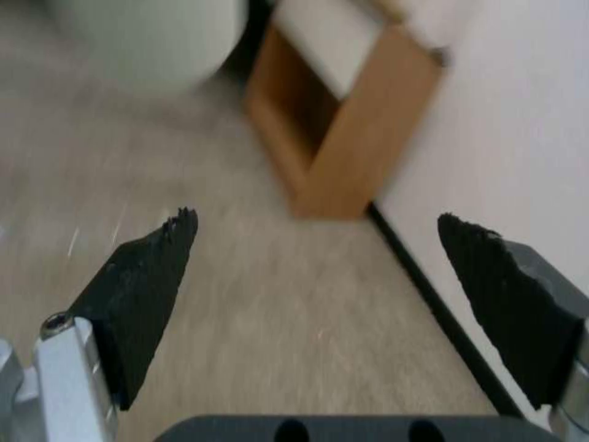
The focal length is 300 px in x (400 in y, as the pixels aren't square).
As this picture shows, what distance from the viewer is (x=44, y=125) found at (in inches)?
18.18

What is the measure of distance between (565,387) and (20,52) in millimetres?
723

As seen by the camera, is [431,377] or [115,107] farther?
[431,377]

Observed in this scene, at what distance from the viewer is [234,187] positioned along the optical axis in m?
0.64

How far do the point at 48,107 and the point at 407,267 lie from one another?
0.86 metres

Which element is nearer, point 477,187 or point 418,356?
point 418,356

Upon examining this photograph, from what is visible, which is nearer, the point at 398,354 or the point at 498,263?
the point at 498,263

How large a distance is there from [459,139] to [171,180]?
807mm

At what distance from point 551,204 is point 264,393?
765 mm

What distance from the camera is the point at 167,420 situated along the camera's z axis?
0.36 metres

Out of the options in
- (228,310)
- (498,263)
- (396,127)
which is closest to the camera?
(498,263)

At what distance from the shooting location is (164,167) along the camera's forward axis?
557mm

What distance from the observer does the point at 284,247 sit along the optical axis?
0.63m

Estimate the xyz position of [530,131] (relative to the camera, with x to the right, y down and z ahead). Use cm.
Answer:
(61.0, -17.6, 76.8)

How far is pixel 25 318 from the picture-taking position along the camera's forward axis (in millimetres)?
335

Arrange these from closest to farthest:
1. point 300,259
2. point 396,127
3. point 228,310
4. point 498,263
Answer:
1. point 498,263
2. point 228,310
3. point 300,259
4. point 396,127

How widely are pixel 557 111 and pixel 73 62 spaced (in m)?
1.07

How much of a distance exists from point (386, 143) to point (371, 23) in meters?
0.24

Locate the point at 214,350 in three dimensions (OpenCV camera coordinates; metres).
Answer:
(-0.118, 0.142, 0.436)

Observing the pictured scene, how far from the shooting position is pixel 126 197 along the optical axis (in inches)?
18.91

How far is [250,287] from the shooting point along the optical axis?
0.53 m

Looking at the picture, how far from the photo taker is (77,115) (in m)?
0.51

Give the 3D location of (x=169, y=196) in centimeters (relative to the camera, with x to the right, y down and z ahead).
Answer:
(-22.4, -3.4, 53.3)
